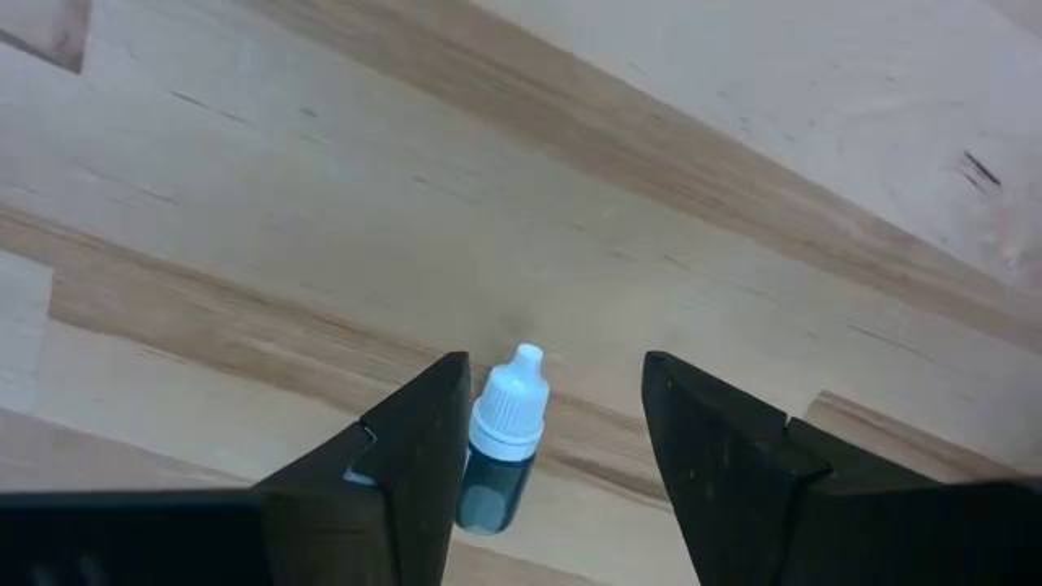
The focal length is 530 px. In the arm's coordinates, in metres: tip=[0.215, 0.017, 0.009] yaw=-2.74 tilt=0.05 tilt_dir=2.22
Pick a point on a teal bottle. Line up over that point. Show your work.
Teal bottle: pixel (494, 448)
Spot straight below the gripper: (560, 330)
Gap right in the image ≈ -0.016 m
Gap up in the image ≈ -0.020 m
Image right, in the arm's axes = (cos(yaw), sin(yaw)) = (cos(-2.74), sin(-2.74)) = (-0.920, -0.391)
Image up, in the arm's axes = (-sin(yaw), cos(yaw)) = (0.391, -0.920)
Move = gap right · image right + gap up · image up = -0.016 · (-0.920, -0.391) + (-0.020) · (0.391, -0.920) = (0.007, 0.025) m
Target = tip + move = (0.215, 0.017) + (0.007, 0.025) = (0.222, 0.042) m
Length of the move = √(0.007² + 0.025²) = 0.026 m
Lined up before the move (within 0.02 m)? 0.026 ≥ 0.02, so no
